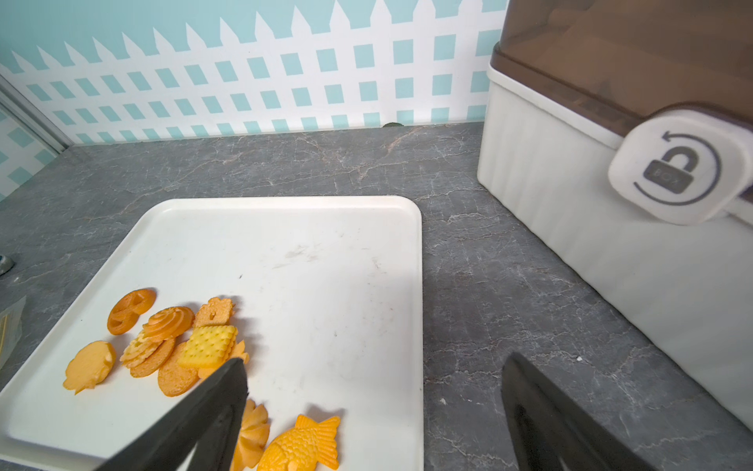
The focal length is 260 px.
[request] To point the jaws dead-on at the fish-shaped cookie near (301, 444), how much should they move horizontally and vertically in the end effector's frame?
[reply] left by 5.0 cm, then down by 12.4 cm
[request] Tell me how far into the scene the fish-shaped cookie near (301, 444) sits, measured from the camera.
[reply] 18.8 cm
